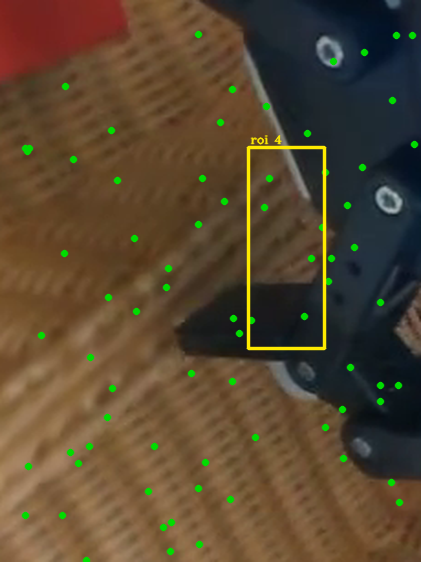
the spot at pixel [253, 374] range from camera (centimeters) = 41.0
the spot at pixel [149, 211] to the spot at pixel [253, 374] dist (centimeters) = 9.9
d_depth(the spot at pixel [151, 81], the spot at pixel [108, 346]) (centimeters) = 7.6
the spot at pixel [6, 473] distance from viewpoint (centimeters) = 28.1
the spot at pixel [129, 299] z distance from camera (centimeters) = 30.4
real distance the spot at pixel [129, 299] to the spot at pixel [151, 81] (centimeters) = 10.2
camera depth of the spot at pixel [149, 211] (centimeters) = 33.5
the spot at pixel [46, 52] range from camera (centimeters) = 28.5
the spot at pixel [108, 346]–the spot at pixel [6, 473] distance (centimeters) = 4.2
